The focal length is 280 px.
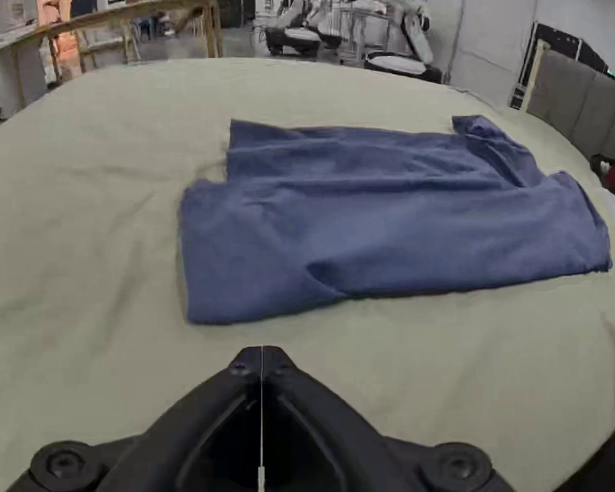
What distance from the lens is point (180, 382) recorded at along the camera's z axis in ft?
0.49

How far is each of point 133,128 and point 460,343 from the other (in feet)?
1.71

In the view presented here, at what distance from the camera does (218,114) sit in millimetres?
436

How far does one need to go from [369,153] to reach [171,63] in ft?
2.79

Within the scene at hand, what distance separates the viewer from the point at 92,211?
0.23 metres

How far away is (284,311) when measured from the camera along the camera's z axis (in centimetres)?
19.6

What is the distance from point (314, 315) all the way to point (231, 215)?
11.3 cm

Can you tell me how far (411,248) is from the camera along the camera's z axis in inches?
9.58

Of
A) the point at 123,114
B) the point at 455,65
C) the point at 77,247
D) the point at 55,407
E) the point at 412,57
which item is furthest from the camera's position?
the point at 455,65

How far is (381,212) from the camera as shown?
0.27 meters

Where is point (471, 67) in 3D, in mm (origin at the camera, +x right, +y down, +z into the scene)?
(1914, -1886, 2405)

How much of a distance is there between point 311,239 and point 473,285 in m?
0.15

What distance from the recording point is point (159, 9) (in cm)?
107.3

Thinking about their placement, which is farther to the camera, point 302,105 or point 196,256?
point 302,105

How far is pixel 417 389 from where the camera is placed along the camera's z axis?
17.0 centimetres

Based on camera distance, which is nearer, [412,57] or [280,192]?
[280,192]

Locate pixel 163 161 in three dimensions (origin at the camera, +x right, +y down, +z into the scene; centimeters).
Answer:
(-18.0, -10.6, 31.3)

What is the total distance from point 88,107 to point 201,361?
0.66 m

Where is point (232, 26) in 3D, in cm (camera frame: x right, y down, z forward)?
(-179.9, -593.1, 586.5)

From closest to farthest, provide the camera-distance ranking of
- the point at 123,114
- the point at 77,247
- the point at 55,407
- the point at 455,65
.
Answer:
the point at 55,407 → the point at 77,247 → the point at 123,114 → the point at 455,65

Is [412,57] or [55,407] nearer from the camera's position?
[55,407]

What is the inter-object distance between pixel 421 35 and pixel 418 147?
245.8 cm

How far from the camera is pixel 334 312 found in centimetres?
20.3
